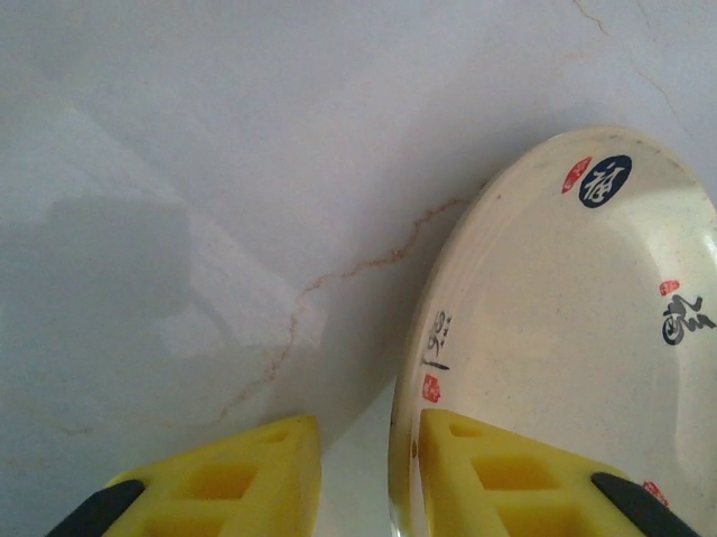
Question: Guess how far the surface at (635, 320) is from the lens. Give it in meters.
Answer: 0.15 m.

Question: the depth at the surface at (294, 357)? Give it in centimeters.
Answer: 9 cm.

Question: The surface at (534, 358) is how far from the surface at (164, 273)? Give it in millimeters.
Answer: 100 mm.

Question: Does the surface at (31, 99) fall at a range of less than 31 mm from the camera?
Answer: No.

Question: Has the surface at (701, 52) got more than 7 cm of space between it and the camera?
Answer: Yes.

